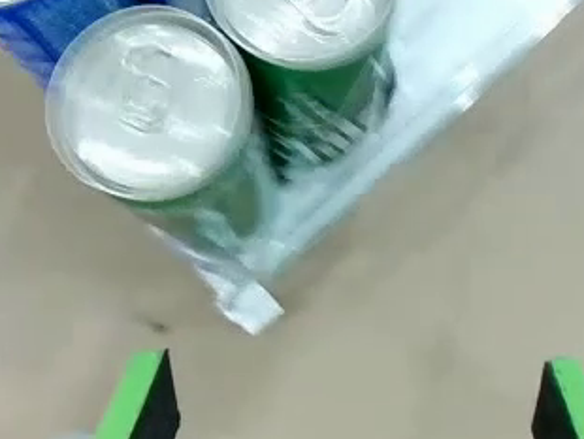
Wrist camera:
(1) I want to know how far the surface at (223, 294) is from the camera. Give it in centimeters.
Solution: Maybe 29.6 centimeters.
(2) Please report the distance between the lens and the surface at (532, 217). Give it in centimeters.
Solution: Maybe 30.4 centimeters.
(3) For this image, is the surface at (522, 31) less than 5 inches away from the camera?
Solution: no
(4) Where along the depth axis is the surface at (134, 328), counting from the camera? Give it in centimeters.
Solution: 30.7 centimeters from the camera.
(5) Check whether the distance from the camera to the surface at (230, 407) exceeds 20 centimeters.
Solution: yes
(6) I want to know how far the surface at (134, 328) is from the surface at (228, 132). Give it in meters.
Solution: Around 0.165 meters, point to point.
